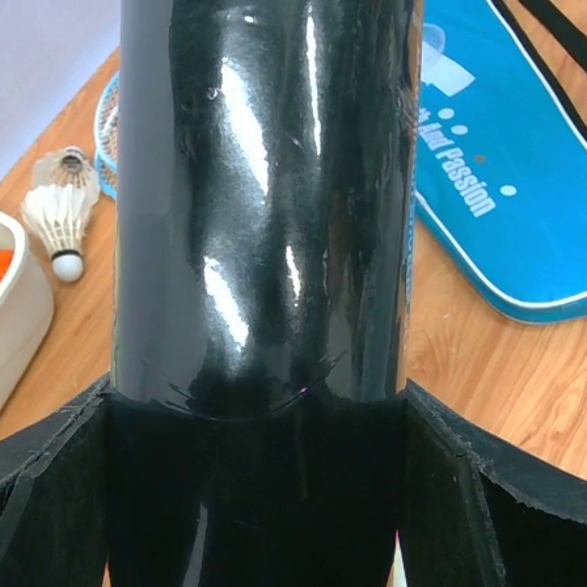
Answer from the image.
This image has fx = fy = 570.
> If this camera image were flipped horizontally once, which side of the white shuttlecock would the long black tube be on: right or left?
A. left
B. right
A
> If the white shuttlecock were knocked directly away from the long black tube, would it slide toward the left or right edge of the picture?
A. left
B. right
A
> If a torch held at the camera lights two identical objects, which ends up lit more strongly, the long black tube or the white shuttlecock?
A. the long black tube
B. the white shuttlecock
A
